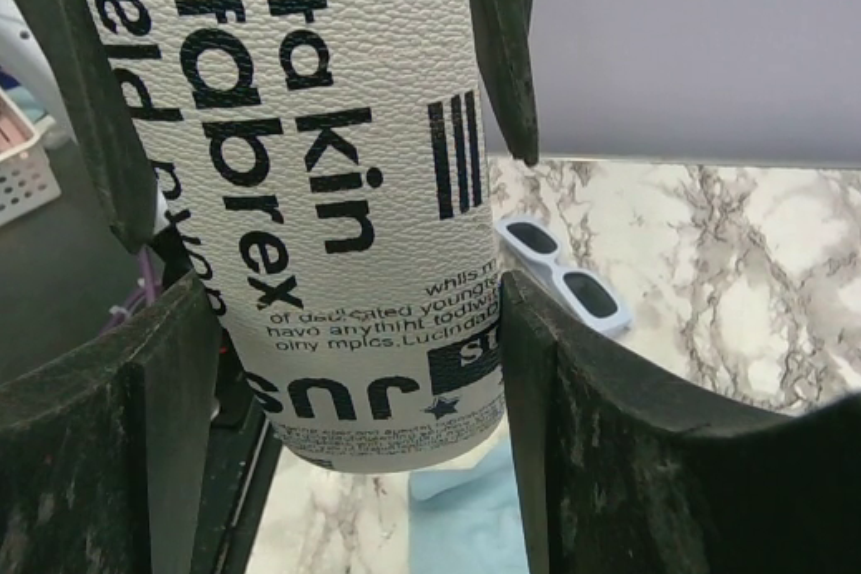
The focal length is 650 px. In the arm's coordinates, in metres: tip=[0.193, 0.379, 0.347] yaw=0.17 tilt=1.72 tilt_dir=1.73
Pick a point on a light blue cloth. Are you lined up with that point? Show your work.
Light blue cloth: at (466, 535)
Where the gripper would land if lowered vertically: (371, 284)
Gap right in the image ~ 0.028 m
Gap up in the image ~ 0.073 m (measured in the arm's xy plane; from this camera angle, the point appears below the landing spot)
Image right, in the arm's axes = (cos(yaw), sin(yaw)) = (cos(0.17), sin(0.17)) = (0.986, 0.169)
Image up, in the arm's axes = (-sin(yaw), cos(yaw)) = (-0.169, 0.986)
Move = gap right * image right + gap up * image up = 0.028 * (0.986, 0.169) + 0.073 * (-0.169, 0.986) = (0.015, 0.077) m
Goal = tip + move = (0.193, 0.379) + (0.015, 0.077) = (0.208, 0.456) m
Distance to move = sqrt(0.015**2 + 0.077**2) = 0.078 m
Lined up (within 0.02 m)? 0.078 >= 0.02, so no
